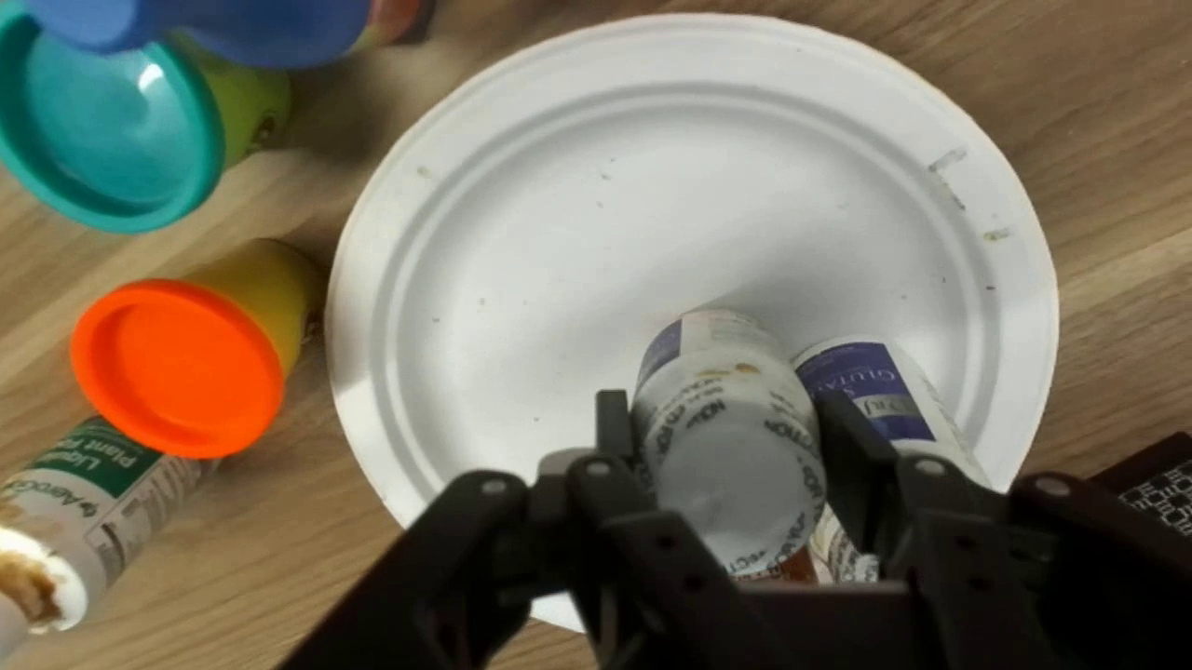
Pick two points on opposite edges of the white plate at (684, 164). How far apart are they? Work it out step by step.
Real span ≈ 19.6 cm
Edges: (332, 283), (1043, 237)
Apparent span = √((1043 - 332)² + (283 - 237)²) = 712 px
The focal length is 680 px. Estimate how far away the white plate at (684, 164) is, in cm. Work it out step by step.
Depth = focal length × real span / apparent span = 680 × 19.6 / 712 = 18.7 cm
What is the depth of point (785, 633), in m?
0.087
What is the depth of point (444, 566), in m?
0.097
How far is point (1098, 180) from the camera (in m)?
0.192
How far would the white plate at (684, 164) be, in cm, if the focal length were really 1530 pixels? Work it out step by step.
Depth = focal length × real span / apparent span = 1530 × 19.6 / 712 = 42.1 cm
